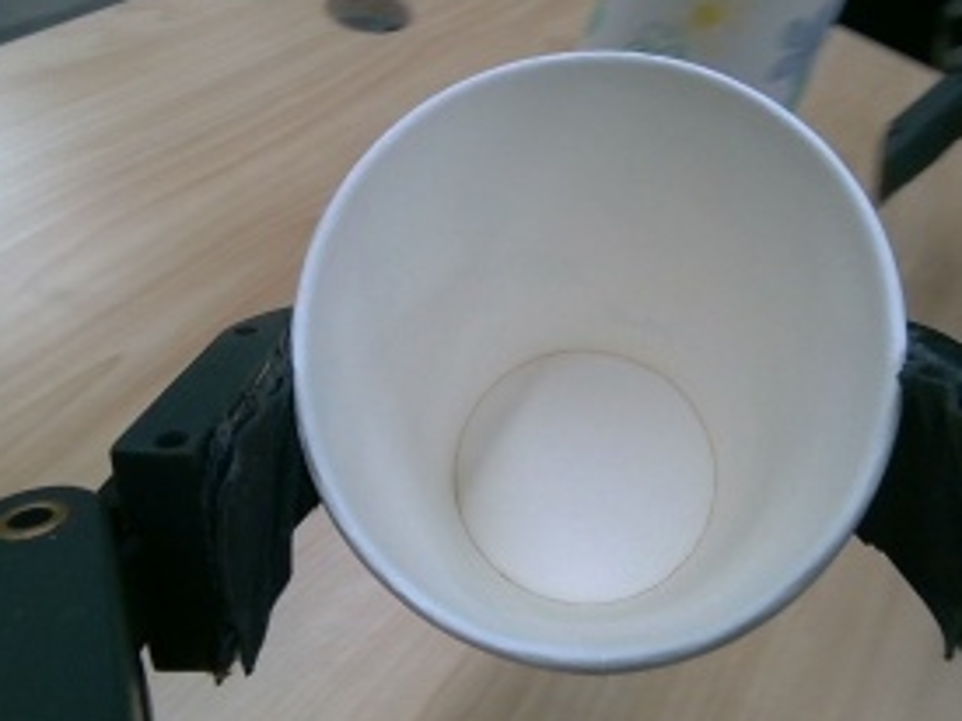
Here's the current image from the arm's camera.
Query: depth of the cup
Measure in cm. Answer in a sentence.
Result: It's 14.6 cm away.
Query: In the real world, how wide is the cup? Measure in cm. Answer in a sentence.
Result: I'd put it at 6.9 cm.
